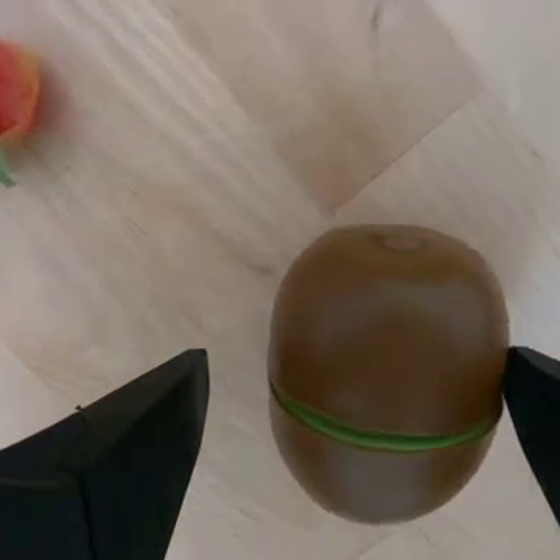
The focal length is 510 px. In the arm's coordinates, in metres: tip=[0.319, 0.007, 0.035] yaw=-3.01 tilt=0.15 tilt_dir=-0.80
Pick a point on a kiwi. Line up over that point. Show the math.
Kiwi: at (386, 386)
Where the gripper would land: (359, 370)
Error right in the picture ≈ 0.005 m
Error up in the picture ≈ -0.001 m
Picture right, in the arm's axes = (cos(yaw), sin(yaw)) = (cos(-3.01), sin(-3.01)) = (-0.991, -0.131)
Picture up, in the arm's axes = (-sin(yaw), cos(yaw)) = (0.131, -0.991)
Move = error right · picture right + error up · picture up = 0.005 · (-0.991, -0.131) + (-0.001) · (0.131, -0.991) = (-0.005, 0.000) m
New position = tip + move = (0.319, 0.007) + (-0.005, 0.000) = (0.314, 0.007) m
Distance to move = √((-0.005)² + 0.000²) = 0.005 m
Lined up to begin with (within 0.02 m)? 0.005 < 0.02, so yes
